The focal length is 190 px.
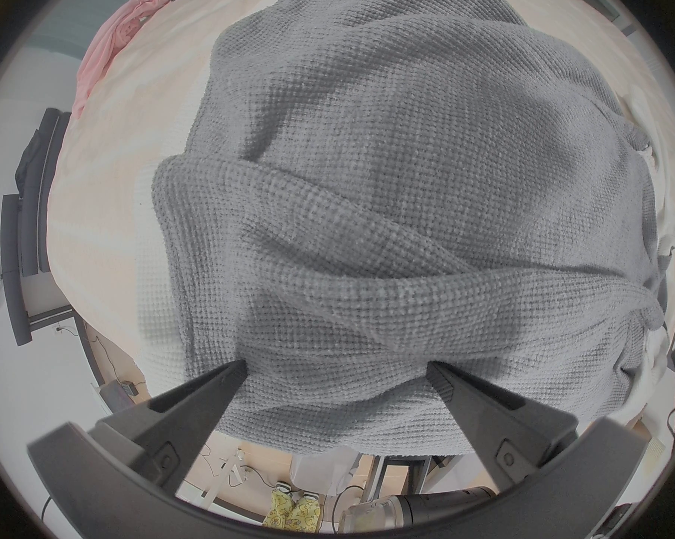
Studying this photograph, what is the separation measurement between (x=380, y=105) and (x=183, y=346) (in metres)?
0.175

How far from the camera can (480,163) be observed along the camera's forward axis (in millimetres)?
69

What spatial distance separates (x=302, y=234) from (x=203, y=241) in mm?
58

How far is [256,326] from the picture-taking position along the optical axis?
0.088 meters

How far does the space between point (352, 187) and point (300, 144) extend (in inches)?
1.20

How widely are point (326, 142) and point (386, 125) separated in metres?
0.026

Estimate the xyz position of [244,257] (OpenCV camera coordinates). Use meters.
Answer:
(-0.042, -0.006, 0.081)

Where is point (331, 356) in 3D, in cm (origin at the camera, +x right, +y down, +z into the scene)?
(-0.3, 4.0, 8.4)

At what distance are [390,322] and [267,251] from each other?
0.058m

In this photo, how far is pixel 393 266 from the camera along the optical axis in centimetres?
7.6

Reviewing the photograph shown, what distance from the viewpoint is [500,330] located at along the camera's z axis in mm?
68

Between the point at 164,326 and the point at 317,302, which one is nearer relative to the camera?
the point at 317,302

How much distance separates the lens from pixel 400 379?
0.278ft

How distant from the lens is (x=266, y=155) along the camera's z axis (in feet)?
0.253

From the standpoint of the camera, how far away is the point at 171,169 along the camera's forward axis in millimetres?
66

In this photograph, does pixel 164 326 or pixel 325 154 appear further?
pixel 164 326

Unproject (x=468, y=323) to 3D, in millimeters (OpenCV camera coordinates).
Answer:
(55, 23, 70)

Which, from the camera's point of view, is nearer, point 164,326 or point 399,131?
point 399,131

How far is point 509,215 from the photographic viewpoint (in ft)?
0.229

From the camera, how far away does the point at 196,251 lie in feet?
0.298

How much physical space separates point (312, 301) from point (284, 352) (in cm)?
3.5
